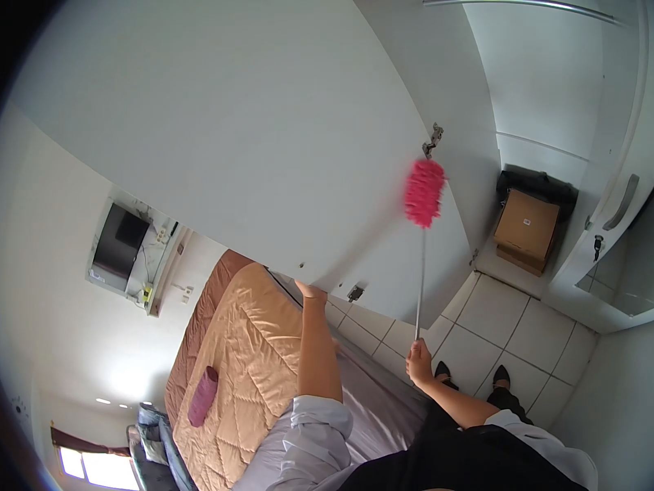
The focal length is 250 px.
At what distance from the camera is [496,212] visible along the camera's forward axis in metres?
0.989

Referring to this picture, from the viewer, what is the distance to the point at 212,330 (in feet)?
4.273

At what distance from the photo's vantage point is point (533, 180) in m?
0.749

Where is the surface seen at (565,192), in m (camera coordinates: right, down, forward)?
(0.912, -0.214, 0.626)

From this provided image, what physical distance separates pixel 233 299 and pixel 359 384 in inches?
31.14

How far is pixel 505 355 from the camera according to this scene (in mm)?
890

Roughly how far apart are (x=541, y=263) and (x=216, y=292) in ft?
5.725

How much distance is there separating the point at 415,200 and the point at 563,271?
0.531m

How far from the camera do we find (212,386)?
1.089m

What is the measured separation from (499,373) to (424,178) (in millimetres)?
1048

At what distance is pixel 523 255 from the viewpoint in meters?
0.799

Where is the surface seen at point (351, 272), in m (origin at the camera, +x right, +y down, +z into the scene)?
(0.054, 0.059, 0.545)

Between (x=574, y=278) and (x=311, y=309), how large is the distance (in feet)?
2.407

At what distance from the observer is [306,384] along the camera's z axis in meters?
0.349

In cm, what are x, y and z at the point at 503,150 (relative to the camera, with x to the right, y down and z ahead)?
(71.9, -40.7, 80.0)

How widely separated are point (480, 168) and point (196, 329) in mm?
1854

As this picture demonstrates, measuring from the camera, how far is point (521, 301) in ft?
3.069

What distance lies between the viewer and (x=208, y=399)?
1.095 m
